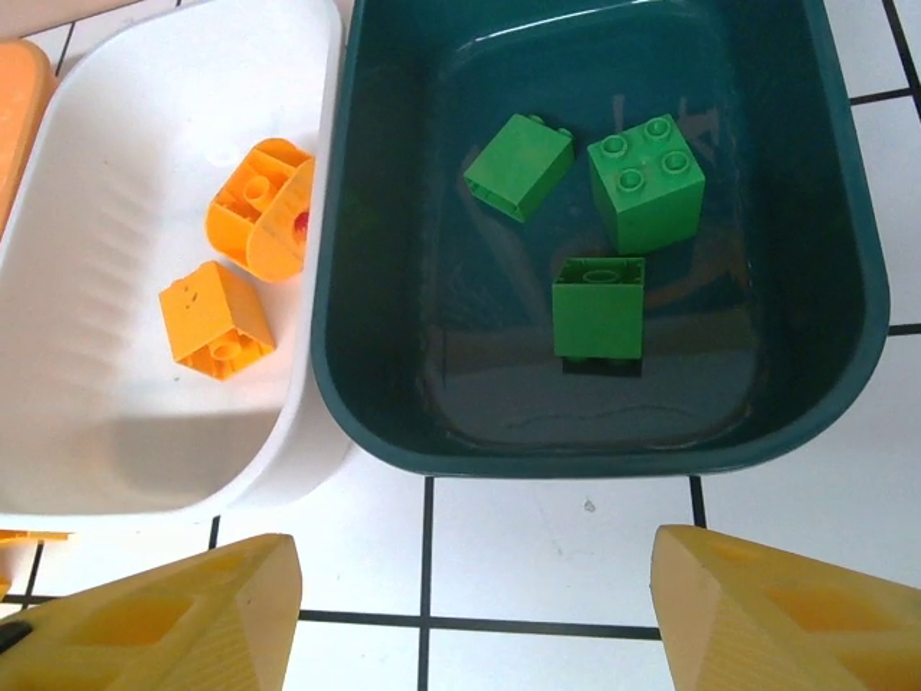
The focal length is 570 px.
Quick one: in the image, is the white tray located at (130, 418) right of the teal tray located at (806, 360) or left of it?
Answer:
left
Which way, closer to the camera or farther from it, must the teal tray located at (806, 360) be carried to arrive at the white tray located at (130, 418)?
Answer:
farther
